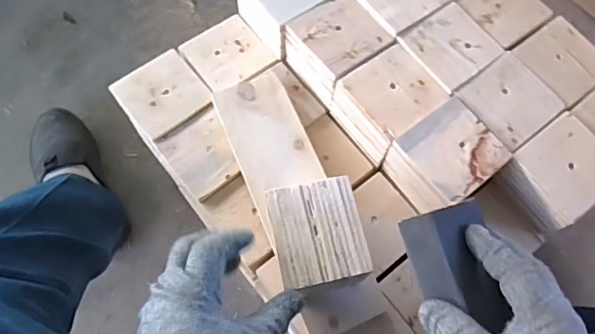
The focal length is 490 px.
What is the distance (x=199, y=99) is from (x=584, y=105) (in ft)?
1.469

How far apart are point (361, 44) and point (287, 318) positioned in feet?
1.023

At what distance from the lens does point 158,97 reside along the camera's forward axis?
23.73 inches

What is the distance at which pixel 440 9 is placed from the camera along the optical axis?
555 mm

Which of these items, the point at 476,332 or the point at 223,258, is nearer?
the point at 476,332

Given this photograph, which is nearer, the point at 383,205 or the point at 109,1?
the point at 383,205

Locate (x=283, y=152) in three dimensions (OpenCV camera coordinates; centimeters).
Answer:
(-1.5, -1.7, 55.7)

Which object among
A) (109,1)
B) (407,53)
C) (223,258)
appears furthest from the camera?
(109,1)

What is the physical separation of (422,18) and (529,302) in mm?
354

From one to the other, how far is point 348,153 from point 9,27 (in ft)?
2.693

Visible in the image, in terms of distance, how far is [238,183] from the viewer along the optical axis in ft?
1.863

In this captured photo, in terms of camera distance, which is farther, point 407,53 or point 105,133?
point 105,133

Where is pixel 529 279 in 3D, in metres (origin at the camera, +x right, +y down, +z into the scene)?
(0.162, 0.078, 0.327)

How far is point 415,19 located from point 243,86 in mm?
218

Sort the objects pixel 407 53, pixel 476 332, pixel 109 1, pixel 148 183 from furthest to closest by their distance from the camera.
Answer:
pixel 109 1
pixel 148 183
pixel 407 53
pixel 476 332

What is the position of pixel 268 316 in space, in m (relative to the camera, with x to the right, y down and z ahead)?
(-0.021, 0.114, 0.380)

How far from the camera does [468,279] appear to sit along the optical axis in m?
0.357

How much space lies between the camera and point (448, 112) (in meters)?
0.508

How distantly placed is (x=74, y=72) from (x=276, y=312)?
78.6cm

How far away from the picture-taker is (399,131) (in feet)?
1.649

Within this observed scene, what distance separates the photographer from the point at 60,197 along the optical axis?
701mm

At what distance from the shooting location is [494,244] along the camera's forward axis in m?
0.351

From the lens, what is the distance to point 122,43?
39.81 inches
